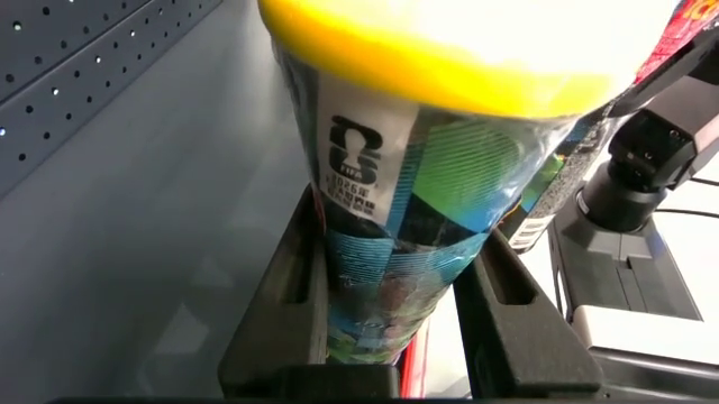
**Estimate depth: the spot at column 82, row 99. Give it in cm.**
Looks like 30.7 cm.

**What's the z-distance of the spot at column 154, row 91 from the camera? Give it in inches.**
About 13.9 in from the camera.

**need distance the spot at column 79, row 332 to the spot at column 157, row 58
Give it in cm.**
The distance is about 29.9 cm.

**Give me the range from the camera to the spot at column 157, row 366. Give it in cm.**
19.7 cm from the camera.

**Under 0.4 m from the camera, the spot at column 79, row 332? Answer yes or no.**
Yes

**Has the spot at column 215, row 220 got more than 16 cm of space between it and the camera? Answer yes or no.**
Yes

